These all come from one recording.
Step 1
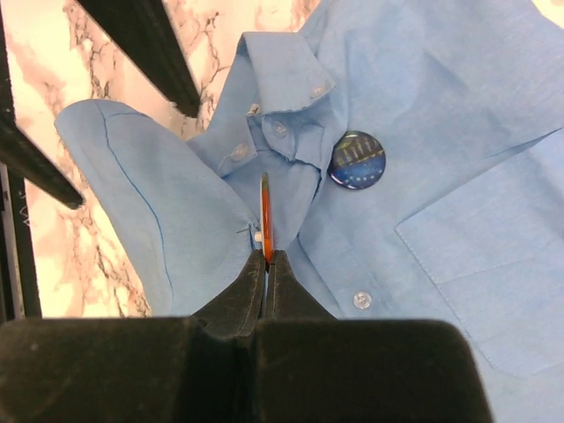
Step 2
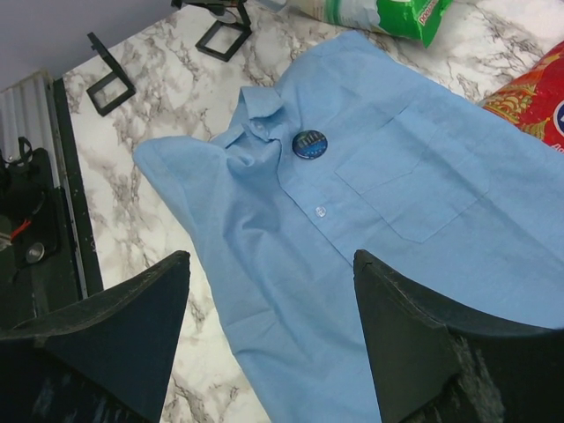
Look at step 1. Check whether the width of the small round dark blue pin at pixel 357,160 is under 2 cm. No
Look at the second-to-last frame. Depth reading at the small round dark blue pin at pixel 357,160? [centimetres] I'd say 24.0 cm.
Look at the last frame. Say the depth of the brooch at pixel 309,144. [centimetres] 43.4 cm from the camera.
